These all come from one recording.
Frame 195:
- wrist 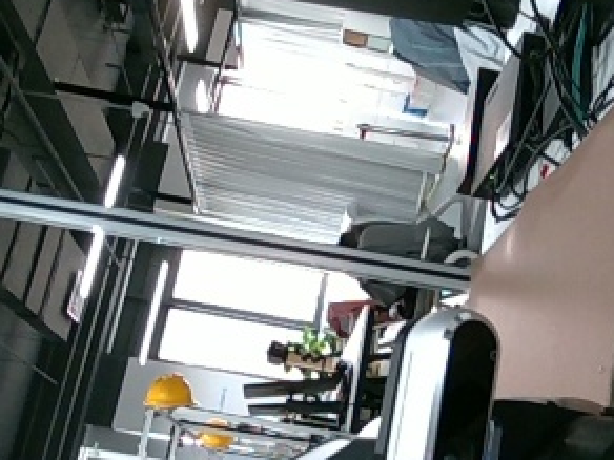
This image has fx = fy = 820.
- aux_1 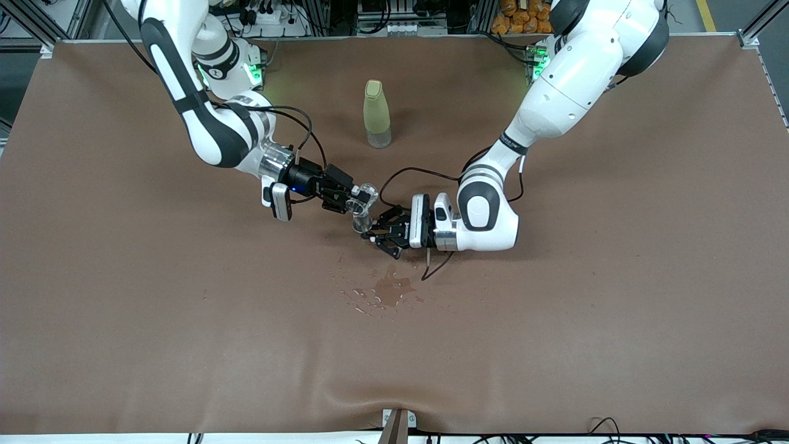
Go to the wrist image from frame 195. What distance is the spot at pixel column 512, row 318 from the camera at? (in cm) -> 109.0cm.
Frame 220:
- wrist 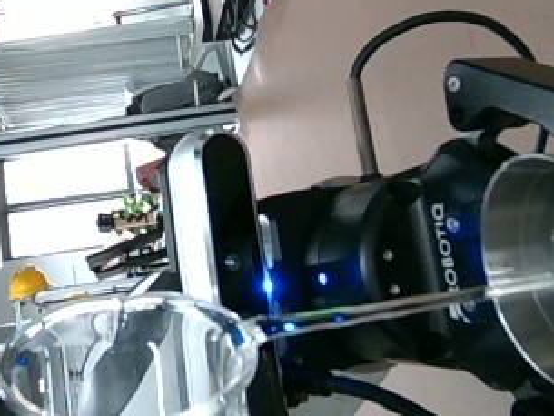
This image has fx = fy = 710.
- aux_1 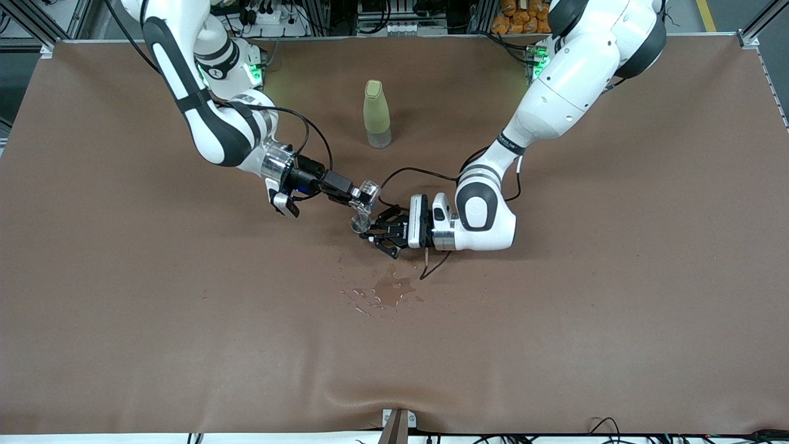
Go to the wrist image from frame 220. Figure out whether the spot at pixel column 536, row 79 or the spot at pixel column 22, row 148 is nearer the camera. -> The spot at pixel column 536, row 79 is nearer the lens.
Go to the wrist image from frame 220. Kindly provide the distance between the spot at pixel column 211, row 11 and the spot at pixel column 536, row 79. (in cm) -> ~118.7cm
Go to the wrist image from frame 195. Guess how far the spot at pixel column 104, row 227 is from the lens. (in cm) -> 145.8cm, roughly.
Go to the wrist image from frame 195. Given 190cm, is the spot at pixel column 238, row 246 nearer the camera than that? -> Yep
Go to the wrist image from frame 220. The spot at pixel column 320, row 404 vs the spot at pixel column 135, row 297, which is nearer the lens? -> That would be the spot at pixel column 135, row 297.
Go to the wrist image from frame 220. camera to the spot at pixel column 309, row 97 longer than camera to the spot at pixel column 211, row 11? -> Nope
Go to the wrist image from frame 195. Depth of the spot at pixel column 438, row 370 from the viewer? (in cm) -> It's roughly 28.8cm from the lens.
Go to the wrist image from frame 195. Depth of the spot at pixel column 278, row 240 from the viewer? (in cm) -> The depth is 148.0cm.
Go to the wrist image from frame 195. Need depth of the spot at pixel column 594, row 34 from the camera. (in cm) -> Its depth is about 95.9cm.
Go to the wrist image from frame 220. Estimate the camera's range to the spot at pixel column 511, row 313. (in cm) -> Roughly 19.5cm.
